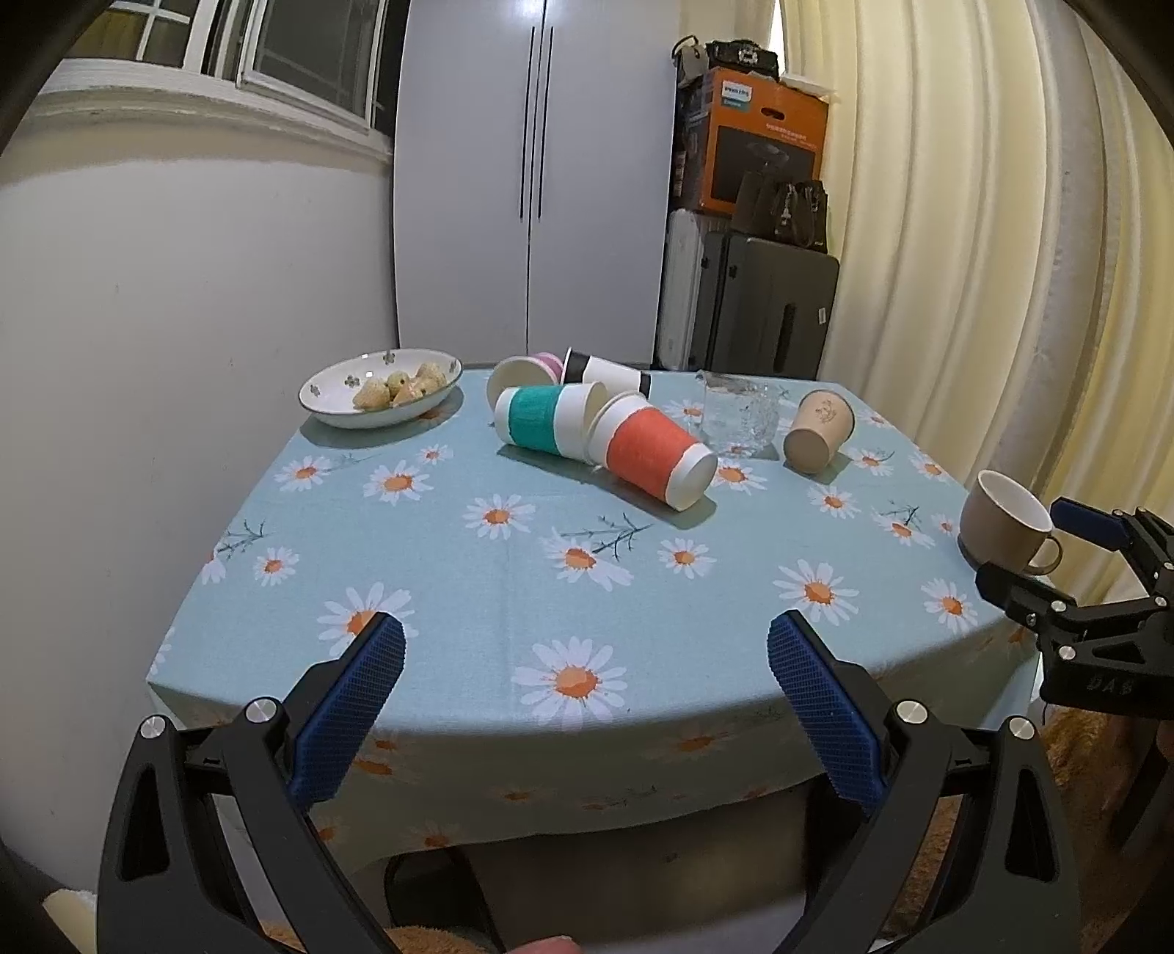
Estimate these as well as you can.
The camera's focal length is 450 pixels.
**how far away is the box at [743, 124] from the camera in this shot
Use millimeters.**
Maybe 1014 mm.

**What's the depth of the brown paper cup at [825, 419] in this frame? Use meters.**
Somewhere near 0.410 m.

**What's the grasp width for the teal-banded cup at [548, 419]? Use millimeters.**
The teal-banded cup at [548, 419]: about 58 mm.

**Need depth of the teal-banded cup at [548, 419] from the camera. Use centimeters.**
Maybe 38.1 cm.

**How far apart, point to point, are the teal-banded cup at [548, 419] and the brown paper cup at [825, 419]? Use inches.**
Best guess: 10.8 in.

